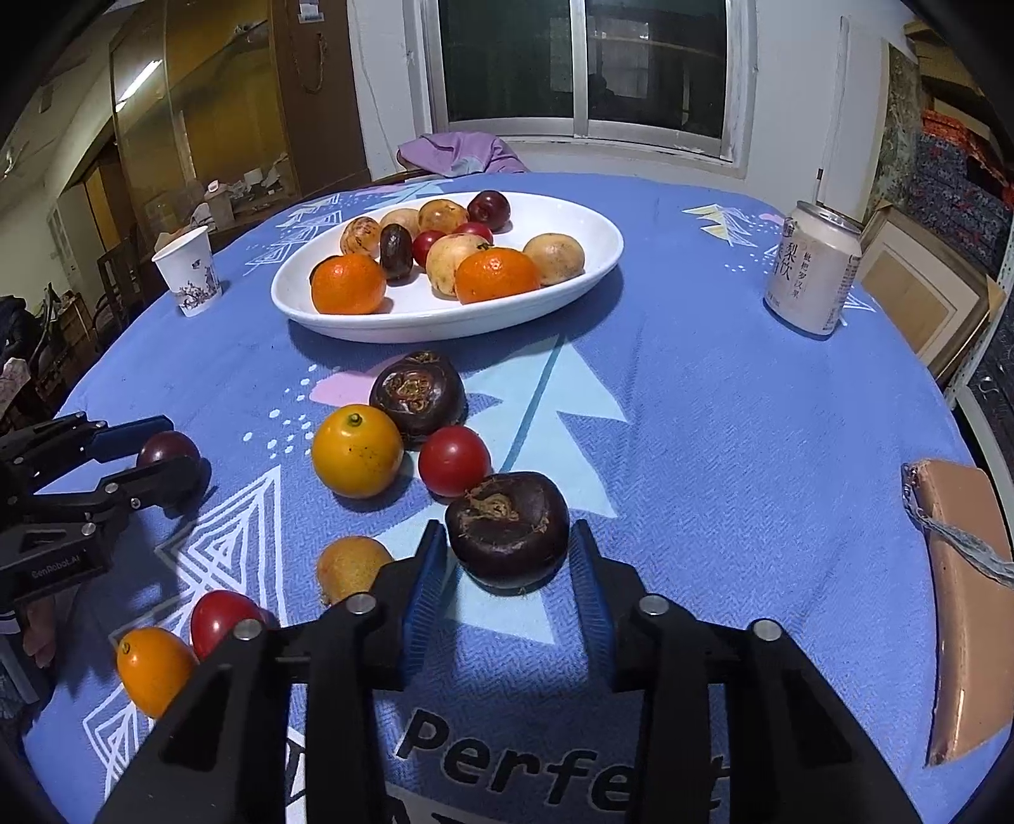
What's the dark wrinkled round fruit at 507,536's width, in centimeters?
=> About 3.9 centimeters
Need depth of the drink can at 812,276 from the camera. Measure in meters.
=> About 0.190 meters
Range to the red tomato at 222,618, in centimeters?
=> About 9.0 centimeters
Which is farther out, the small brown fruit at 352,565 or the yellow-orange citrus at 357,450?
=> The yellow-orange citrus
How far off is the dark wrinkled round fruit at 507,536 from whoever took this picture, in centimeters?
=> About 11.6 centimeters
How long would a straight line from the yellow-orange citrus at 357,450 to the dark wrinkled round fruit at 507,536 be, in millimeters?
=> About 61 millimeters
